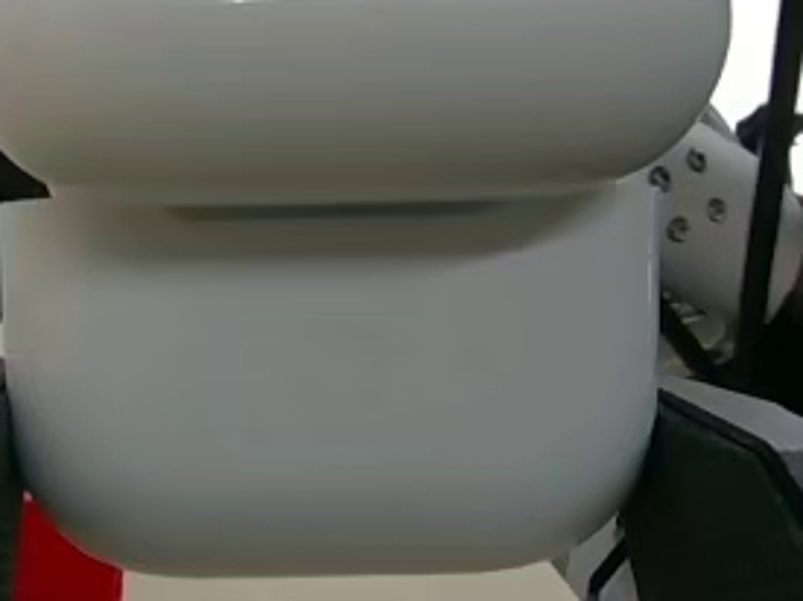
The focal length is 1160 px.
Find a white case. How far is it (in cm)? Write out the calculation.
Position in the image: (328, 252)
Endpoints: (0, 234), (654, 217)
Apparent size = √((654 − 0)² + (234 − 217)²) = 654 px
True size ≈ 5.0 cm
Distance = focal length × true size / apparent size = 1160 × 5.0 / 654 = 8.9 cm
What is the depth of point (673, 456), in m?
0.088
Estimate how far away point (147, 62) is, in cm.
7.4
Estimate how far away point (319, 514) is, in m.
0.086
